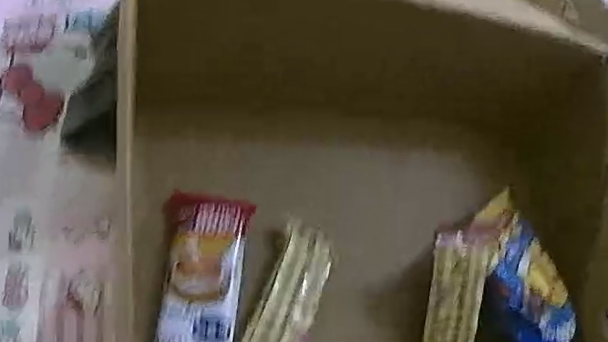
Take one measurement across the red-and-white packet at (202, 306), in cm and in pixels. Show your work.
Real size ≈ 3.6 cm
Endpoints: (161, 301), (238, 311)
Size in the image = √((238 - 161)² + (311 - 301)²) = 78 px
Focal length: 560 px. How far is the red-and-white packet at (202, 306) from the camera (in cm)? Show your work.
Distance from the camera = focal length · real size / size in the image = 560 · 3.6 / 78 = 25.8 cm
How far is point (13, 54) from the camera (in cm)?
34.4
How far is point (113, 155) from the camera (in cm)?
32.1
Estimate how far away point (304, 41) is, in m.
0.266
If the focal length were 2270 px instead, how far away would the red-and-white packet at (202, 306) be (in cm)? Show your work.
Distance from the camera = focal length · real size / size in the image = 2270 · 3.6 / 78 = 104.8 cm
